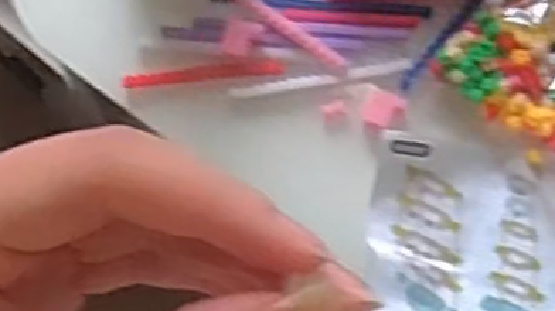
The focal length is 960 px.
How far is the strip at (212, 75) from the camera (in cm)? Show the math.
Edge pixels: (121, 81), (285, 65)
Real size ≈ 9.8 cm
Size in pixels = √((285 - 121)² + (81 - 65)²) = 165 px
Depth = focal length × real size / size in pixels = 960 × 9.8 / 165 = 57.0 cm
